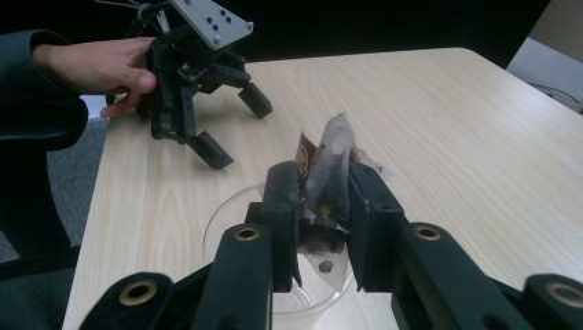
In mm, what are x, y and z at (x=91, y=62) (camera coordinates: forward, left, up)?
(278, 187, 96)

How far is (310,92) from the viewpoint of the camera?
0.402 m

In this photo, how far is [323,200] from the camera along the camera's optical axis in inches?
3.34

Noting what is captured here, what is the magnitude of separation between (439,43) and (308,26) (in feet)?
1.657

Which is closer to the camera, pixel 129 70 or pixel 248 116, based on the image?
pixel 129 70

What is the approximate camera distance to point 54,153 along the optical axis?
119.1 centimetres

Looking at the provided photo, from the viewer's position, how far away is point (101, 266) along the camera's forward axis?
0.220m

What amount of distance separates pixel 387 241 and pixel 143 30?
33.2cm

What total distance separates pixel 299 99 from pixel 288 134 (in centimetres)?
7.2

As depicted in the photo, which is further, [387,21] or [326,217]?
[387,21]

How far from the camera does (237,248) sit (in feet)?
0.208

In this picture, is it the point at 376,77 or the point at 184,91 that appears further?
the point at 376,77

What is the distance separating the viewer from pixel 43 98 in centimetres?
29.4

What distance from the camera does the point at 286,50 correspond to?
83.2 centimetres

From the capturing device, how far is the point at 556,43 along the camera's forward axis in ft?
4.162

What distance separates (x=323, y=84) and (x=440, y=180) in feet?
0.673

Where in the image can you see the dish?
(227, 212)

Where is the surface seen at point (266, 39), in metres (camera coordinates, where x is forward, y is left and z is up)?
(0.792, 0.066, 0.333)
